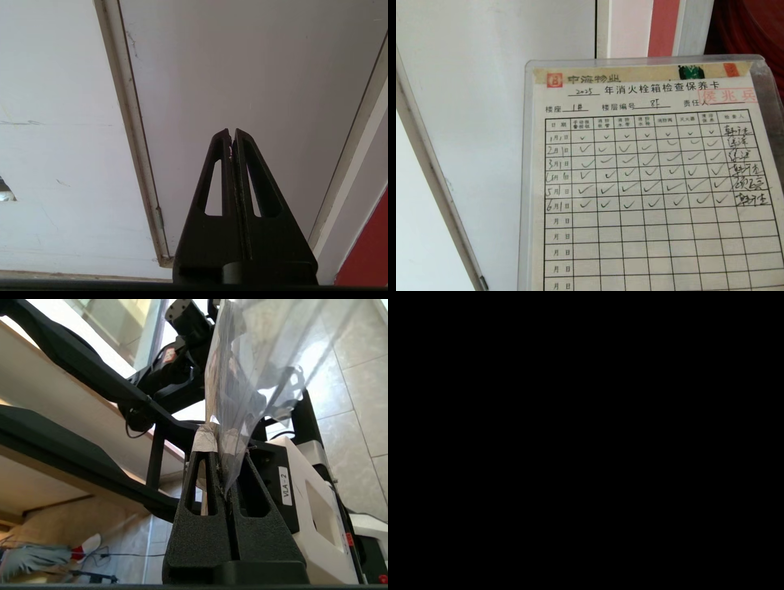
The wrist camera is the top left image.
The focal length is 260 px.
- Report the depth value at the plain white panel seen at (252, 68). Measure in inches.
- The plain white panel seen at (252, 68) sits about 21 inches away.
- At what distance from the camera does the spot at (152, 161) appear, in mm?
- Approximately 731 millimeters.
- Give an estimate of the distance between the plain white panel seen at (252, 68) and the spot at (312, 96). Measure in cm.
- roughly 15 centimeters
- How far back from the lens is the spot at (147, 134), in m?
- Approximately 0.68 meters.
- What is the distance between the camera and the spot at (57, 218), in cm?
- Looks like 90 centimeters.
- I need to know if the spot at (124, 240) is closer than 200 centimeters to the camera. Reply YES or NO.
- YES
